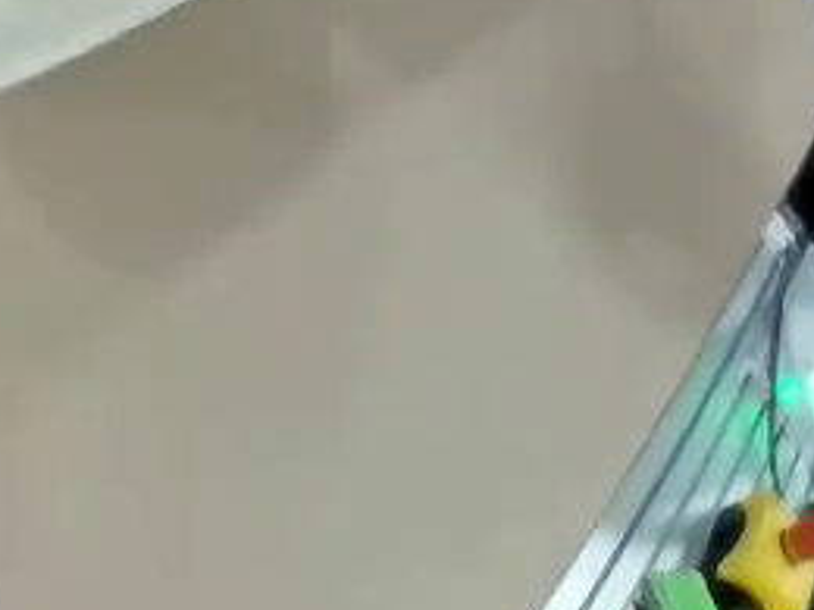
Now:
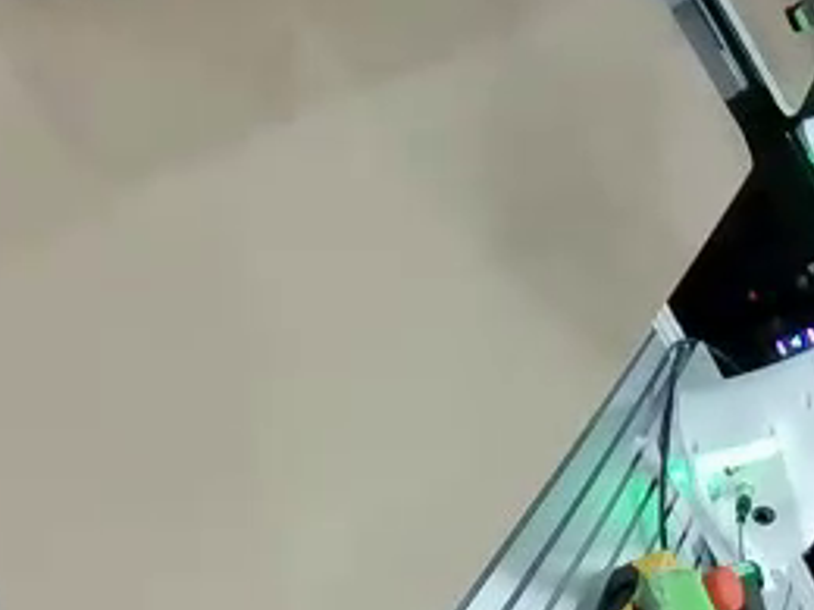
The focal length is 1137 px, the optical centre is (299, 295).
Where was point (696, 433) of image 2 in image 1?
[807, 348]
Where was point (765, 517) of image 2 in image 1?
out of view
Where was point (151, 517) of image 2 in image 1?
out of view
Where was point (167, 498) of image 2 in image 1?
[213, 600]
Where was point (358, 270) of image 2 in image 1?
[408, 305]
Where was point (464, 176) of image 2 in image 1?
[524, 166]
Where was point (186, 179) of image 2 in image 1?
[214, 255]
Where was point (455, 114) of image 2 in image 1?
[511, 95]
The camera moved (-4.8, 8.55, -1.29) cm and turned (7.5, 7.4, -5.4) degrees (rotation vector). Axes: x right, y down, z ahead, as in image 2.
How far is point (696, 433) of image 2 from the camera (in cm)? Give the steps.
Same point in image 1: (807, 348)
Lens distortion: too large to triangulate
Depth by eye ≈ 102.4 cm
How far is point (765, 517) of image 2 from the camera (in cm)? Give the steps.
Same point in image 1: out of view, so can't triangulate
Depth by eye ≈ 100.9 cm
